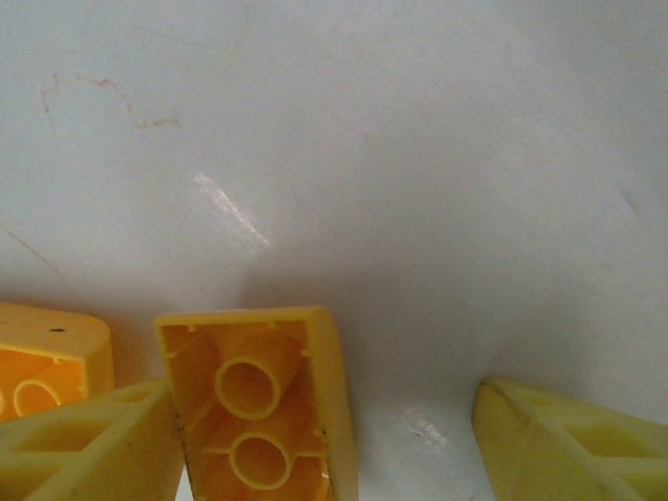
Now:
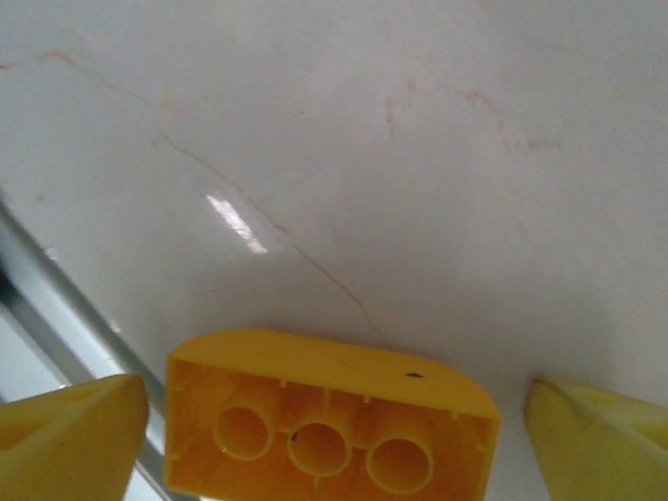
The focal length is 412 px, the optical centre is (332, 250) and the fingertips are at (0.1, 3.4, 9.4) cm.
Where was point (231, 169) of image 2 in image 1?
out of view
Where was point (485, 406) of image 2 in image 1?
[80, 352]
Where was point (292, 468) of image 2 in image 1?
out of view
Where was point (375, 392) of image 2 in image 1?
[4, 345]
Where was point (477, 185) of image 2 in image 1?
[122, 162]
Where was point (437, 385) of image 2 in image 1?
[60, 337]
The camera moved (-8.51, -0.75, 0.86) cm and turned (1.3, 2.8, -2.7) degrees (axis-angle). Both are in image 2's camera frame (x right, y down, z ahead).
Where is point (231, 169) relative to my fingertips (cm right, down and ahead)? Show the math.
In image 1: out of view, so can't triangulate
Estimated depth ≈ 9.5 cm
Right of the camera = (x - centre x) * depth / focal length = (231 - 332) * 9.5 / 412 = -2.3 cm
Down from the camera = (y - centre y) * depth / focal length = (169 - 250) * 9.5 / 412 = -1.9 cm
Offset = (right, down, depth) - fingertips = (-2.3, -1.9, 9.5) - (0.1, 3.4, 9.4) = (-2.4, -5.3, 0.1) cm
Between the fingers? no
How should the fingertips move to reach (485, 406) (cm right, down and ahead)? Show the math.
In image 1: (80, 352)
Lens distortion: small
Corrected for the turn = (80, 352) rotated by (-1.3, -2.8, 2.7) degrees = (45, 353)
Disparity in x = 45 - 485 = -440 px
Pixels from centre = 45 - 332 = -287 px
Depth = (focal length * move right - pixels from centre * move ahead) / disparity = (412 * (-8.51) - (-287) * 0.86) / (-440) = (-3506.12 - (-246.82)) / (-440) = -3259.3 / (-440) = 7.4 cm
Right of the camera = (x - centre x) * depth / focal length = (485 - 332) * 7.4 / 412 = 2.7 cm
Down from the camera = (y - centre y) * depth / focal length = (406 - 250) * 7.4 / 412 = 2.8 cm
Offset = (right, down, depth) - fingertips = (2.7, 2.8, 7.4) - (0.1, 3.4, 9.4) = (2.6, -0.6, -2.0) cm
Between the fingers? maybe
